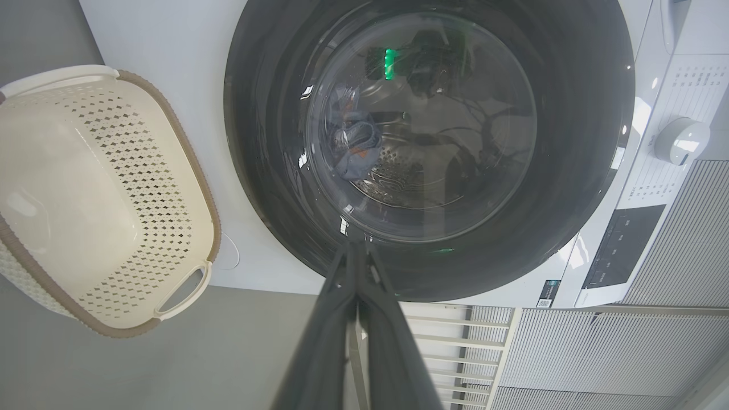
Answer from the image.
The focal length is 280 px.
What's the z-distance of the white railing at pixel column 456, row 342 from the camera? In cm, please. 55.3 cm.
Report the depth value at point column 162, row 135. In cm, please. Roughly 37.7 cm from the viewpoint.
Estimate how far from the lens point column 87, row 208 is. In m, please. 0.379 m or so.
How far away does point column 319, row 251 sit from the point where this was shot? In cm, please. Its depth is about 41.7 cm.
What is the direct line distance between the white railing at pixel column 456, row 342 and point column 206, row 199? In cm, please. I get 53.2 cm.
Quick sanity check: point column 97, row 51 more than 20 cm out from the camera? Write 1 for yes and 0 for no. 1
